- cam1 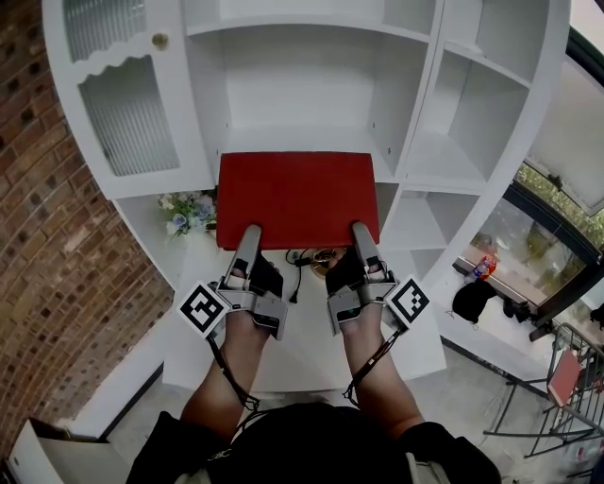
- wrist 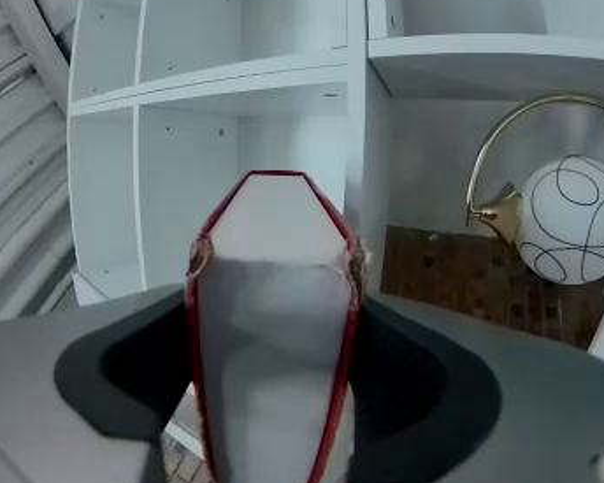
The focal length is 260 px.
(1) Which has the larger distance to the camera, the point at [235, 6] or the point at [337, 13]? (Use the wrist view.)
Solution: point at [235, 6]
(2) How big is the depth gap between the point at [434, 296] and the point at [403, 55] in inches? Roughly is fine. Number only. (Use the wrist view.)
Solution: 27
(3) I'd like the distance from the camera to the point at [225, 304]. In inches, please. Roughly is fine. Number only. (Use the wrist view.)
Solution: 3
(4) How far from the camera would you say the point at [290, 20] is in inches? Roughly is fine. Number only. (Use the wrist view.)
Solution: 15
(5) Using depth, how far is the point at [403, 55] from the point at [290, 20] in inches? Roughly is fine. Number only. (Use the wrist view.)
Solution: 15
